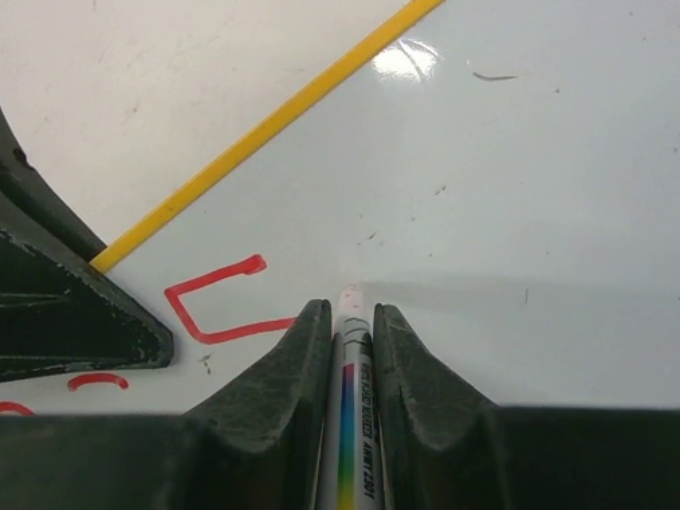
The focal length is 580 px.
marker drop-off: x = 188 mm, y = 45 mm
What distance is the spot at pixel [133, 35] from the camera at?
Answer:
Close to 0.488 meters.
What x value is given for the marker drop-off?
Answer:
The x value for the marker drop-off is 188 mm.
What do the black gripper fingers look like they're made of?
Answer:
Black plastic or rubber.
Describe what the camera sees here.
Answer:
Black gripper fingers hold a whitish marker-like object with a rainbow stripe and dark lettering over a glossy white surface. The surface has red lines drawn on it, small dark marks and a yellow stripe running diagonally. Another dark object sticks in from the left edge.
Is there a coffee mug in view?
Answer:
No, there isn't.
